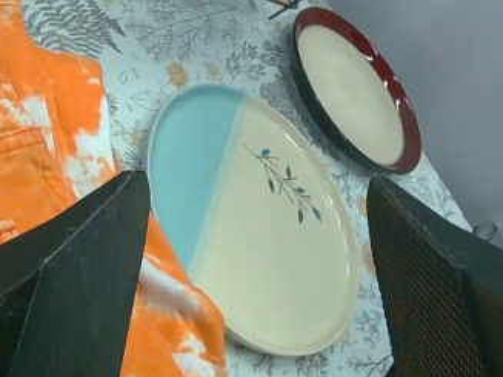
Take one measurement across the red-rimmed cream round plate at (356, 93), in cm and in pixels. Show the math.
Real span ≈ 19.7 cm
Edges: (299, 14), (405, 173)
Span in pixels = √((405 - 299)² + (173 - 14)²) = 191 px
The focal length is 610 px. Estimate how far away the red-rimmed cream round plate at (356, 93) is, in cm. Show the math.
Depth = focal length · real span / span in pixels = 610 · 19.7 / 191 = 62.9 cm
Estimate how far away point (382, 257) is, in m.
0.128
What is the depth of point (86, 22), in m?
0.424
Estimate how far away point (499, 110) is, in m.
0.713
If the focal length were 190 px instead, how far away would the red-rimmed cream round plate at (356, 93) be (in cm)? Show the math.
Depth = focal length · real span / span in pixels = 190 · 19.7 / 191 = 19.6 cm
